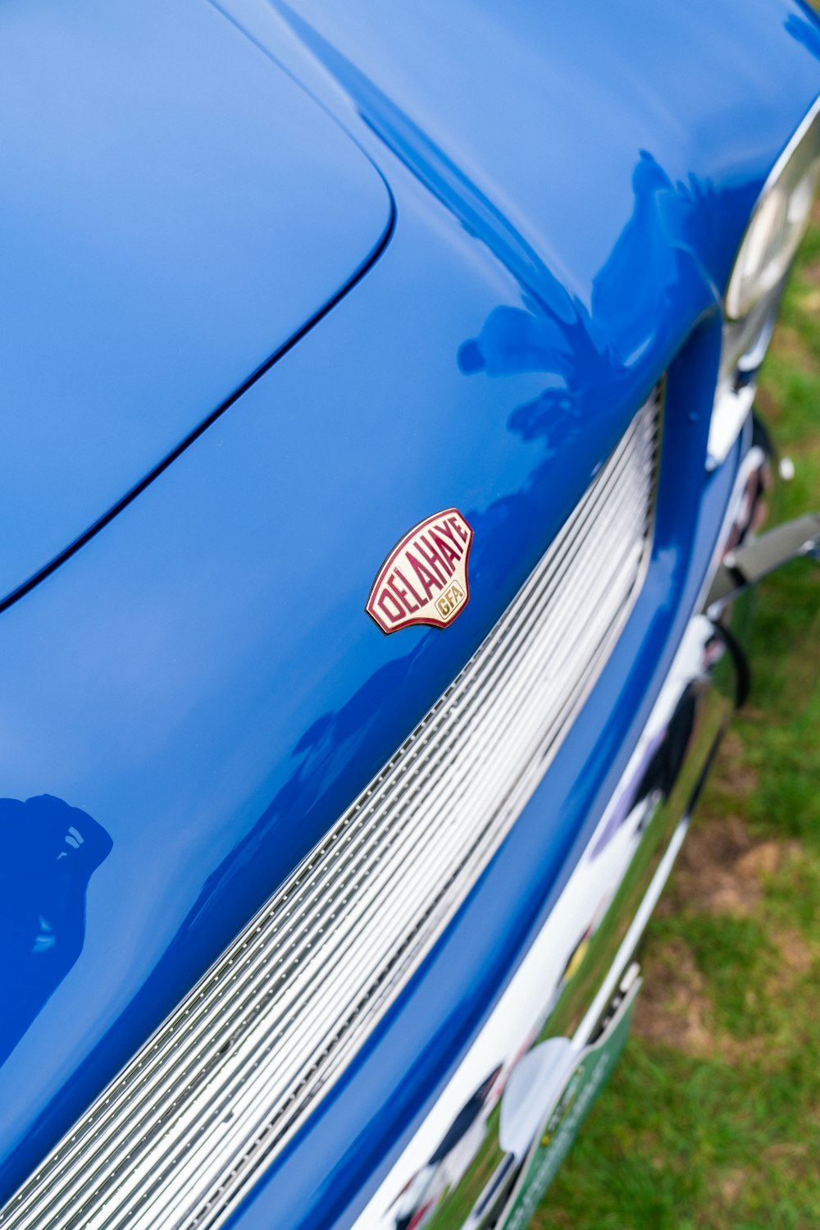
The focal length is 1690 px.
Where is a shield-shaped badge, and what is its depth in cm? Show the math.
Pixel: (424, 574)
Edge pixels: (386, 631), (462, 517)
Span in the image = √((462 − 386)² + (631 − 517)²) = 137 px
True span ≈ 6.8 cm
Depth = focal length × true span ÷ span in the image = 1690 × 6.8 ÷ 137 = 83.9 cm
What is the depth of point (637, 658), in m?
1.068
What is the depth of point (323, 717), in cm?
80.1
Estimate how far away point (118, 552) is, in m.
0.803
